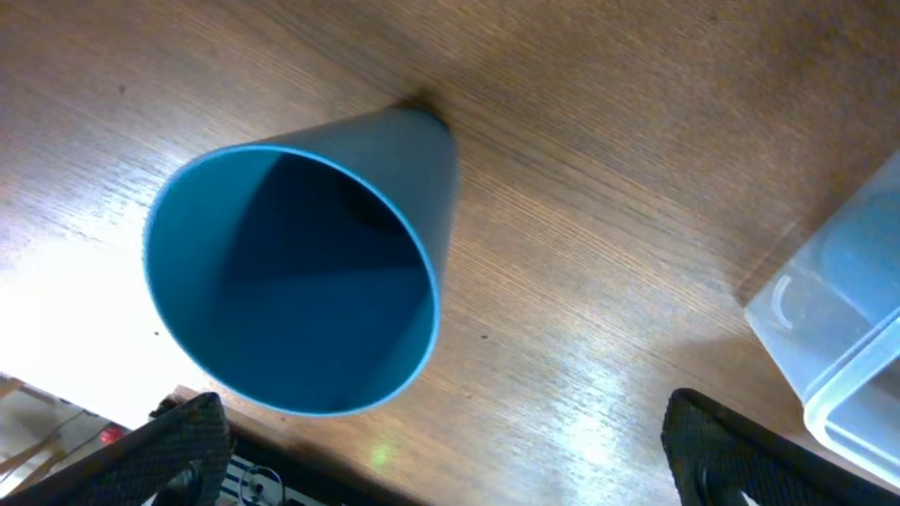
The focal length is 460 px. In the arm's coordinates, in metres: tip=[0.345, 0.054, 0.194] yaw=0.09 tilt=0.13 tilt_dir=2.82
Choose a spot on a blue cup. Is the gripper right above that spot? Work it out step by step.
Blue cup: at (301, 219)
Where the gripper would land: (489, 179)
Gap right in the image ≈ -0.092 m
Gap up in the image ≈ -0.008 m
Image right, in the arm's axes = (cos(yaw), sin(yaw)) = (cos(0.09), sin(0.09)) = (0.996, 0.090)
Image up, in the arm's axes = (-sin(yaw), cos(yaw)) = (-0.090, 0.996)
Move = gap right × image right + gap up × image up = -0.092 × (0.996, 0.090) + (-0.008) × (-0.090, 0.996) = (-0.091, -0.016) m
New position = tip + move = (0.345, 0.054) + (-0.091, -0.016) = (0.254, 0.038) m
Distance to move = √((-0.091)² + (-0.016)²) = 0.092 m
Lined up (within 0.02 m)? 0.092 ≥ 0.02, so no
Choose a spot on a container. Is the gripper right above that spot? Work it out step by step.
Container: at (823, 314)
Where the gripper would land: (489, 179)
Gap right in the image ≈ 0.178 m
Gap up in the image ≈ -0.050 m
Image right, in the arm's axes = (cos(yaw), sin(yaw)) = (cos(0.09), sin(0.09)) = (0.996, 0.090)
Image up, in the arm's axes = (-sin(yaw), cos(yaw)) = (-0.090, 0.996)
Move = gap right × image right + gap up × image up = 0.178 × (0.996, 0.090) + (-0.050) × (-0.090, 0.996) = (0.182, -0.034) m
New position = tip + move = (0.345, 0.054) + (0.182, -0.034) = (0.527, 0.020) m
Distance to move = √(0.182² + (-0.034)²) = 0.185 m
Lined up (within 0.02 m)? 0.185 ≥ 0.02, so no
